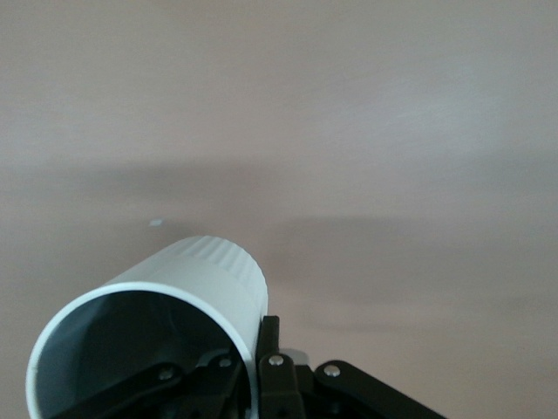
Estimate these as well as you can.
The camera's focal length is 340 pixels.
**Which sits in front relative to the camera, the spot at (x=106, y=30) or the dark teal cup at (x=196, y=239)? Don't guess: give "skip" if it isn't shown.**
skip

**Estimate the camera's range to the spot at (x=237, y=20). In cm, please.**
27.6 cm

